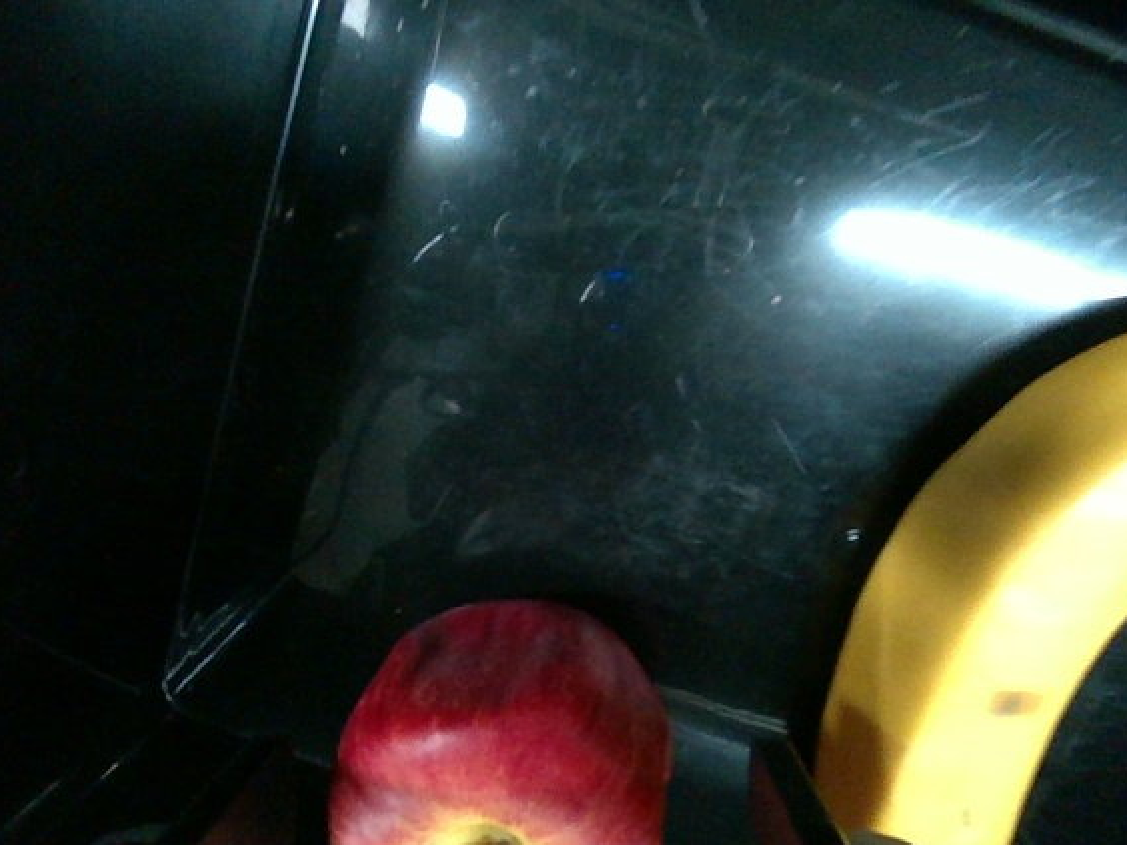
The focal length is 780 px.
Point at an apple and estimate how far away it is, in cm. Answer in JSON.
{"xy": [504, 774], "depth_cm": 13.1}
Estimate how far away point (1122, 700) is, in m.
0.184
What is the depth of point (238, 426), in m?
0.183
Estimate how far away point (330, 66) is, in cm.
15.8
